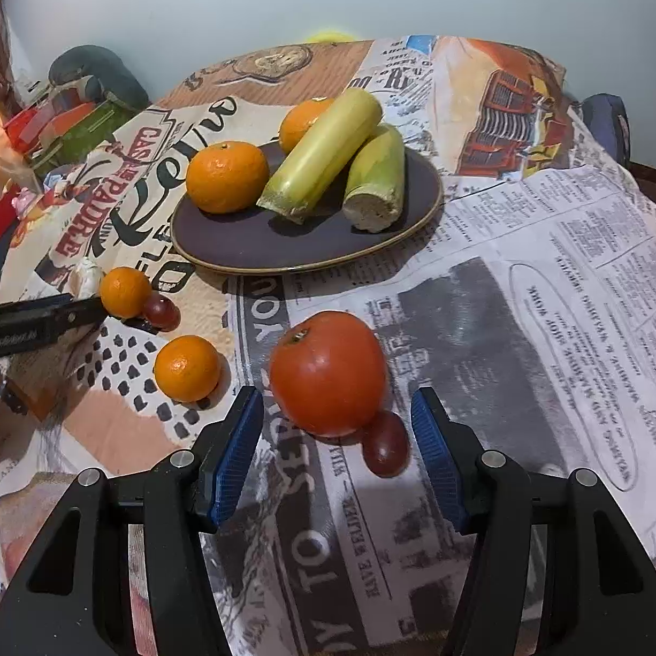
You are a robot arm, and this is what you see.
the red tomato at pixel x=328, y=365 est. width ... 4.5 cm
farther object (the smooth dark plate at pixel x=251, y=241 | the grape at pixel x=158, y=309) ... the smooth dark plate
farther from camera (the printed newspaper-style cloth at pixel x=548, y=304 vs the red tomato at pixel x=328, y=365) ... the printed newspaper-style cloth
